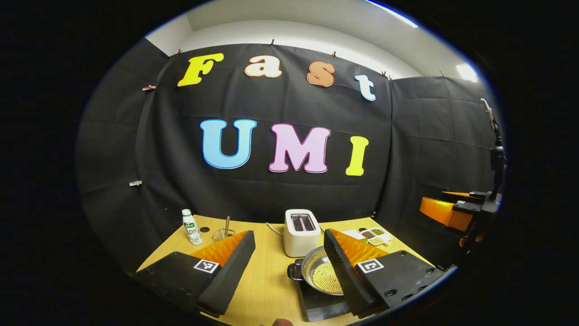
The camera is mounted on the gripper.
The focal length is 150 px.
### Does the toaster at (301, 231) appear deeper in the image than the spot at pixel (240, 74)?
No

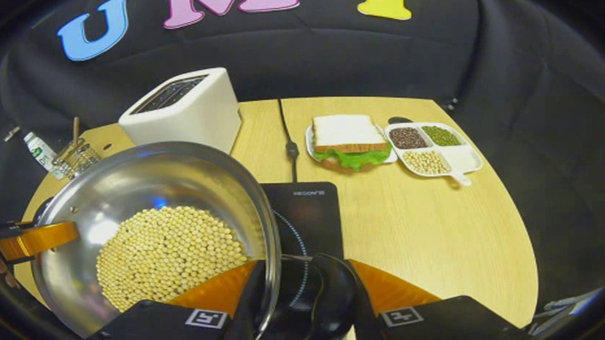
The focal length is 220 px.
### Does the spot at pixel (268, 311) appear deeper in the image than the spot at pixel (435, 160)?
No

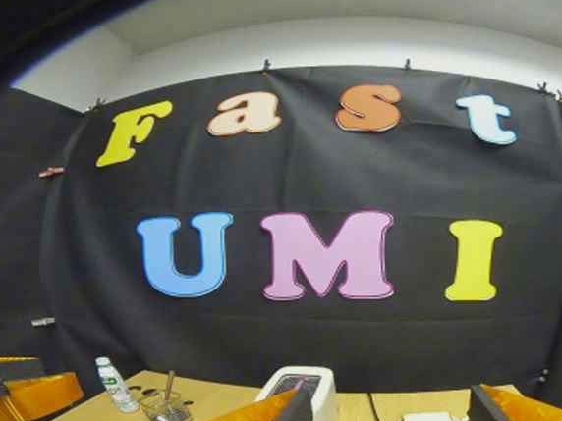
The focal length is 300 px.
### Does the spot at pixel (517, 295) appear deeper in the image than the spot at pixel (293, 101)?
No

